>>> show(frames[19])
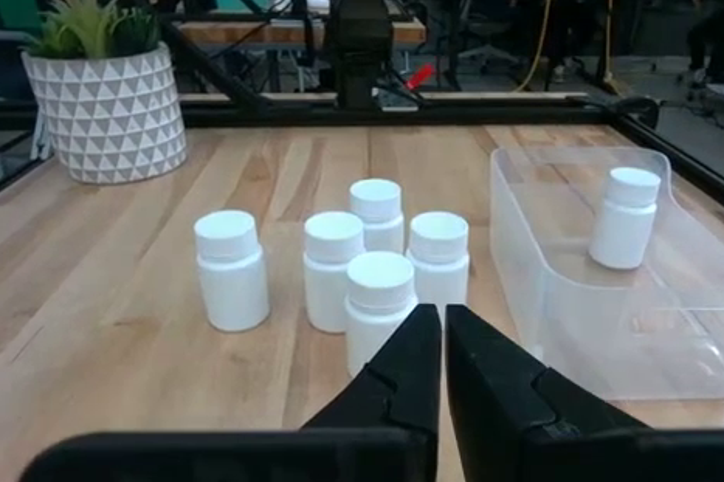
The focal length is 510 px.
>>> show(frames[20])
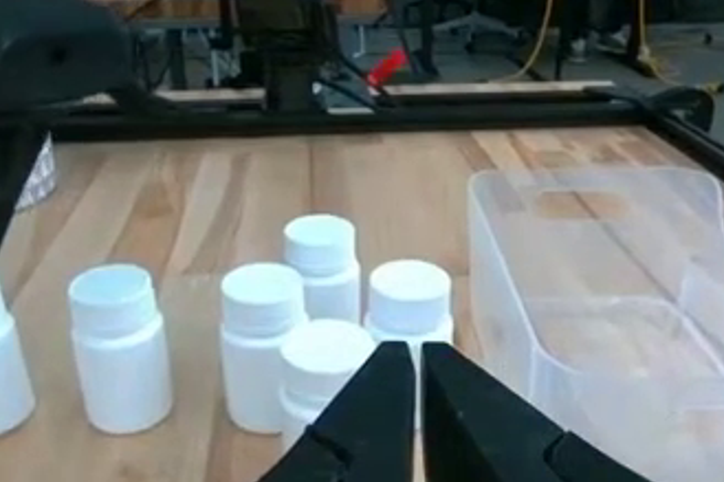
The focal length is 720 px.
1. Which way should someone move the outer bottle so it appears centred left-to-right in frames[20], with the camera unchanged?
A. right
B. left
A.
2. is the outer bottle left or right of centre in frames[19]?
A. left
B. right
A.
